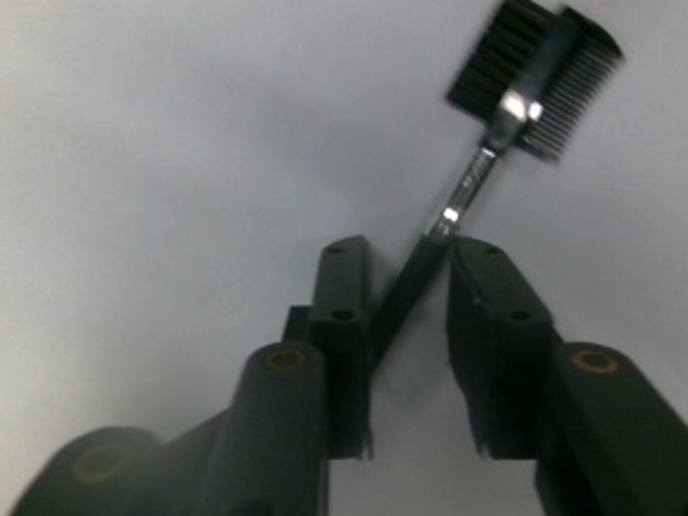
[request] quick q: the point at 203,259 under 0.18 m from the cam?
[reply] yes
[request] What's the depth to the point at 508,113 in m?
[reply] 0.10 m
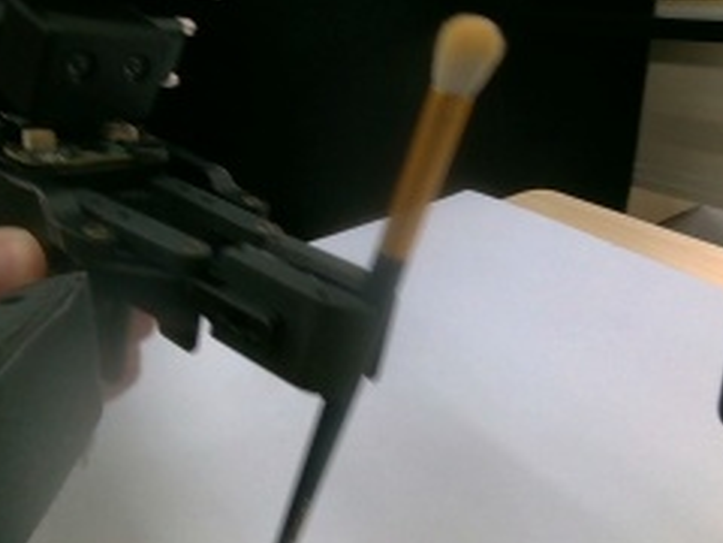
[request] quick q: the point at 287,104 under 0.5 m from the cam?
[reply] no
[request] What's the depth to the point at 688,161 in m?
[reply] 1.63 m
